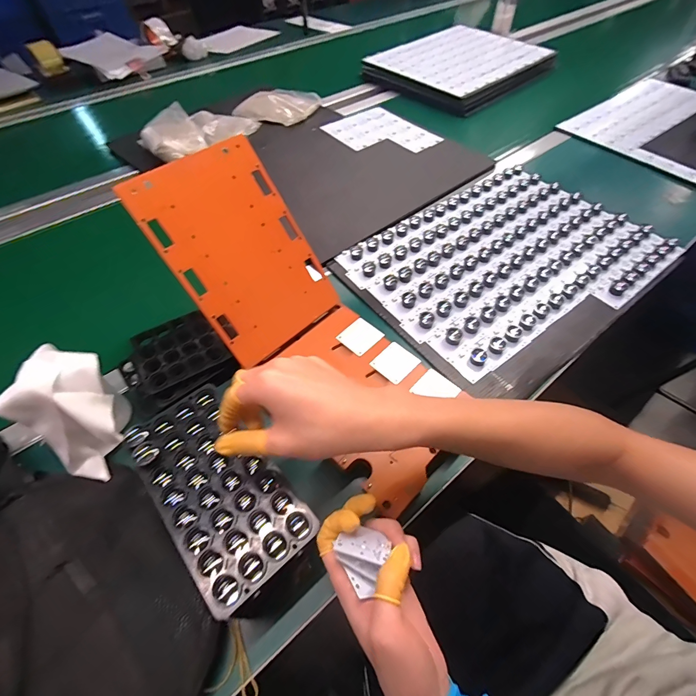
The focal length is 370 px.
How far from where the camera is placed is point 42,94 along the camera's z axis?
1.048 m

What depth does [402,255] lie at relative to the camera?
0.605 m

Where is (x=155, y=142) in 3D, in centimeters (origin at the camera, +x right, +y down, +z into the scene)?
(-39.8, -42.5, 75.6)

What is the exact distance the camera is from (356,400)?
0.284 m

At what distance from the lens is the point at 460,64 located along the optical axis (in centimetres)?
99.3

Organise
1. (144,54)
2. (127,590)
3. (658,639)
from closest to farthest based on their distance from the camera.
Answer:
(127,590)
(658,639)
(144,54)

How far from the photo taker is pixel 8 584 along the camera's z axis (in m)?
0.322

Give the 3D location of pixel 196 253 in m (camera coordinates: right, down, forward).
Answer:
(-0.168, -0.105, 0.405)

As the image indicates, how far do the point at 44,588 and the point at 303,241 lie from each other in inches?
17.13

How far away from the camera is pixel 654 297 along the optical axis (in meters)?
1.310

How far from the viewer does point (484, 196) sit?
71.4cm

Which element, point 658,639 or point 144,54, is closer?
point 658,639

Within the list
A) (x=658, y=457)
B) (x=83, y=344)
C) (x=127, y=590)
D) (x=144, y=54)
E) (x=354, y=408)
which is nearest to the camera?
(x=354, y=408)

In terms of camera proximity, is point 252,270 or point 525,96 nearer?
point 252,270

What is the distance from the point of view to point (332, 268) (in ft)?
1.962

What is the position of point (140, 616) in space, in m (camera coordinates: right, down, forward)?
(-0.189, 0.244, 0.332)

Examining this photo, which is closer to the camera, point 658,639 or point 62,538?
point 62,538

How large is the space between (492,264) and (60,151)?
1.401 m

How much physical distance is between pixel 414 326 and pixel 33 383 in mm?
438

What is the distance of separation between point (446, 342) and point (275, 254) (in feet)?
0.840

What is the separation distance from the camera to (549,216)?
0.661m

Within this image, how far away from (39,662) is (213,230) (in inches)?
16.35

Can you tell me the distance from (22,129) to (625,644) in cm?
175.4
